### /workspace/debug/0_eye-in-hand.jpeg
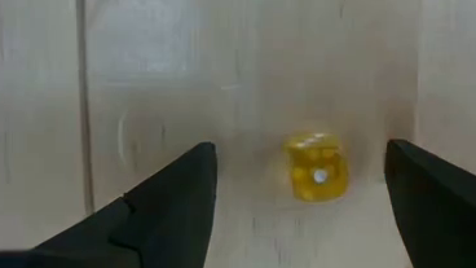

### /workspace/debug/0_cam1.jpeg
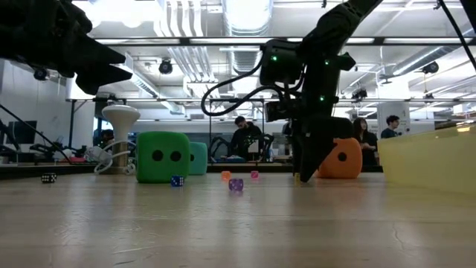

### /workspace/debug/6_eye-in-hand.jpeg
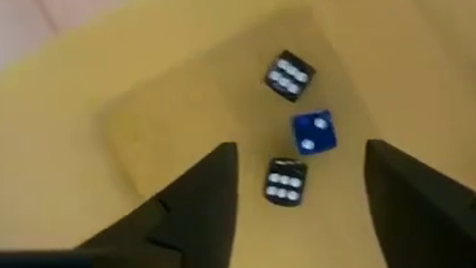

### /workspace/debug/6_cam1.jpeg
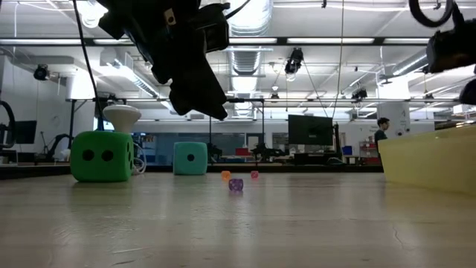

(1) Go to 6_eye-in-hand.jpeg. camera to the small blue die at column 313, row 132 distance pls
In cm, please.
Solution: It's about 14.7 cm away.
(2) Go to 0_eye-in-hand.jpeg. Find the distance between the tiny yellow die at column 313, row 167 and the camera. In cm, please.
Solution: About 11.1 cm.
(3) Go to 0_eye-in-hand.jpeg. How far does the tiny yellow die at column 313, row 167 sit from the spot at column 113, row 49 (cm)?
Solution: 5.9 cm
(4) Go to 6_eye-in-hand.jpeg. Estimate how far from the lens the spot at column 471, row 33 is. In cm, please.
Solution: Its depth is about 13.9 cm.
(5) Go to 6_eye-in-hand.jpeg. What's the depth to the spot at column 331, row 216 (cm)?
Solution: Maybe 16.0 cm.
